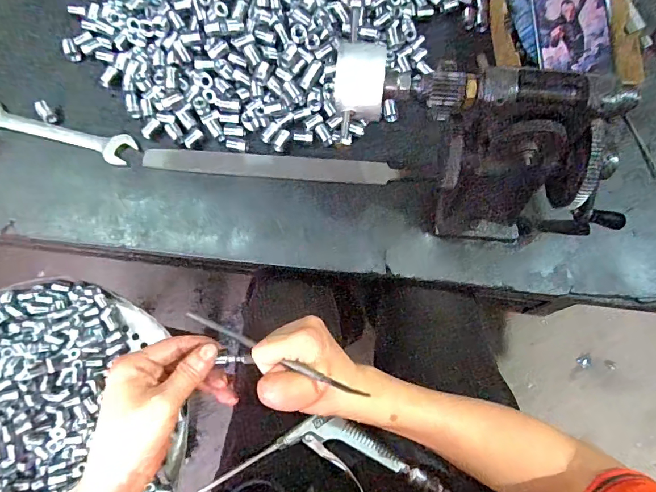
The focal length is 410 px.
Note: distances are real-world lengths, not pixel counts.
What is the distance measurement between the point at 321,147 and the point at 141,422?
0.294 meters

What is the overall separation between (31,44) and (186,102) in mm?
203

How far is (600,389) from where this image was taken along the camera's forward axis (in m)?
0.971

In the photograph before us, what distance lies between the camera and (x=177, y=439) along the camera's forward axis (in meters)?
0.546

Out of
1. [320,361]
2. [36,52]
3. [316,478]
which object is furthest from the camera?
[36,52]

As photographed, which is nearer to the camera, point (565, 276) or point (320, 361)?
point (320, 361)

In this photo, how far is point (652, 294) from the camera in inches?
15.19

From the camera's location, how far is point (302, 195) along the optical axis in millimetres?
424

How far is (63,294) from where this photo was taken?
0.599m

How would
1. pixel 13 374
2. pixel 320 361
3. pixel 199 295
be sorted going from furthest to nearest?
pixel 199 295, pixel 13 374, pixel 320 361

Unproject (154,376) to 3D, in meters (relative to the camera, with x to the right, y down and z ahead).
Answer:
(-0.133, 0.102, 0.327)

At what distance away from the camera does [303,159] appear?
1.418 feet

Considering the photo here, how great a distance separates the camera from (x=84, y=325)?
591 mm

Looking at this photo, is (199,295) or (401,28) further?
(199,295)

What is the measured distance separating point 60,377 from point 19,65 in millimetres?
385

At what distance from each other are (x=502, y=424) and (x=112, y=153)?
463 millimetres

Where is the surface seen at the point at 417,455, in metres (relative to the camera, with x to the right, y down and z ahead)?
(0.091, 0.212, 0.402)

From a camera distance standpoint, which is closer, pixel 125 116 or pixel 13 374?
pixel 125 116

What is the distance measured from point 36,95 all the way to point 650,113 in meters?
0.675

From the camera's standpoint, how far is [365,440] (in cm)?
41.9

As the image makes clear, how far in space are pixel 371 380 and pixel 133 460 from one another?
18.6cm

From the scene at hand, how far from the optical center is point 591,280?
1.291ft

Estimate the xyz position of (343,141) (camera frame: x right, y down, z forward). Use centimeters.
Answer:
(1.8, -10.8, 43.6)
